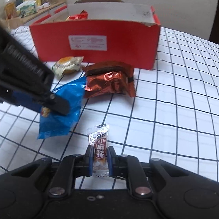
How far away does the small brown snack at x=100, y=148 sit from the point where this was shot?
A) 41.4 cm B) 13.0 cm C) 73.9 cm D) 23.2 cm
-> B)
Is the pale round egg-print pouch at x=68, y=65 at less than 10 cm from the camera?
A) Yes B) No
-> B)
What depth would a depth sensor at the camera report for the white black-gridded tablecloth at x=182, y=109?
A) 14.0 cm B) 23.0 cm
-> B)
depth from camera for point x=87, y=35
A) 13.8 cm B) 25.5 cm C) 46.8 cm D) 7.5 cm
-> B)
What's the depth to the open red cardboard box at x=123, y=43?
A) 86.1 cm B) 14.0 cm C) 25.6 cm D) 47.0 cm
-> C)
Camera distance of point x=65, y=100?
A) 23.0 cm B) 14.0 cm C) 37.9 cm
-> B)
